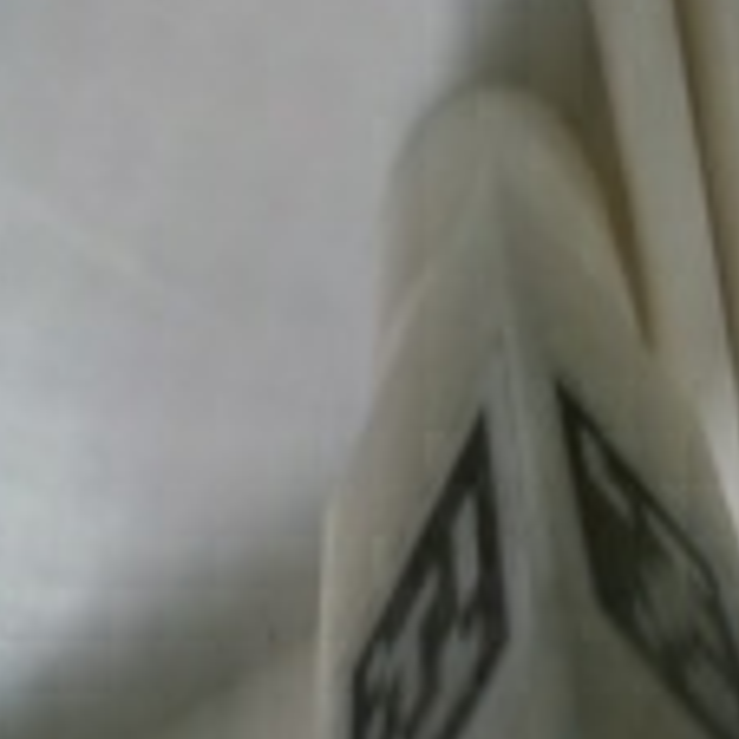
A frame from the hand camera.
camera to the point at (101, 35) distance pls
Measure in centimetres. Around 13.3 cm
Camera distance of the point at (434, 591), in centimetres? Around 8.3 cm
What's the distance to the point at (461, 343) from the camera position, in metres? Around 0.098 m
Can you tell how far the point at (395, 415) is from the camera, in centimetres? Around 10.6 cm
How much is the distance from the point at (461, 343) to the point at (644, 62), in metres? Around 0.027 m
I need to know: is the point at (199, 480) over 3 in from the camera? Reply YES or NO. YES
